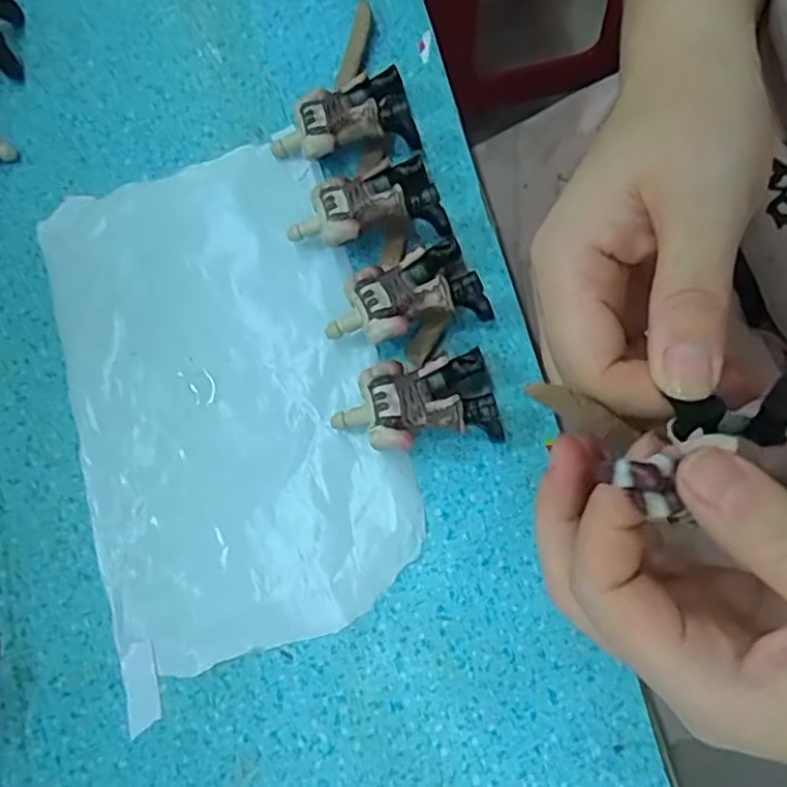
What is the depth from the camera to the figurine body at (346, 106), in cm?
27.2
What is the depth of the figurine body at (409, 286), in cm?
25.3
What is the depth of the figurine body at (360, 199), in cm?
26.2
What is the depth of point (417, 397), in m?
0.234
